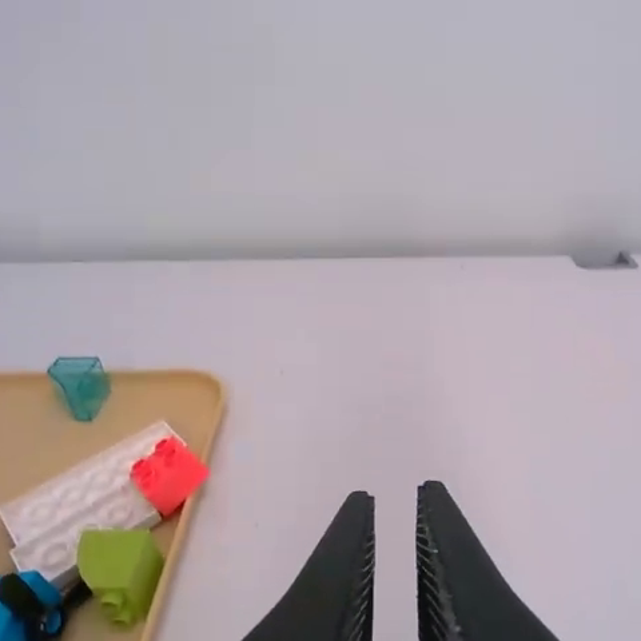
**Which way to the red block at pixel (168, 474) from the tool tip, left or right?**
Left.

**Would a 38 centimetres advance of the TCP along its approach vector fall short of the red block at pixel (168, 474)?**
No.

